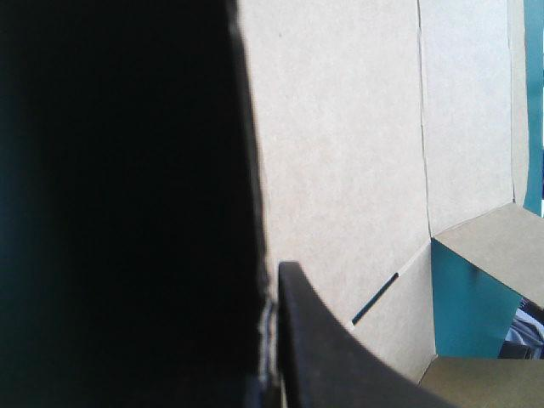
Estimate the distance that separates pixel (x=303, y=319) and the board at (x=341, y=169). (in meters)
About 0.139 m.
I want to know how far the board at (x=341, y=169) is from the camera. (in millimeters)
About 217 mm.
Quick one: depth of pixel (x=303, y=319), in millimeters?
About 86 mm.
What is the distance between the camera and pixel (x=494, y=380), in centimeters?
About 30.5 cm.
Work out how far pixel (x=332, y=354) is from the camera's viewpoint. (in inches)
About 2.8 in.
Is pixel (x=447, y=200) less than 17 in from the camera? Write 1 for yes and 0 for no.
1
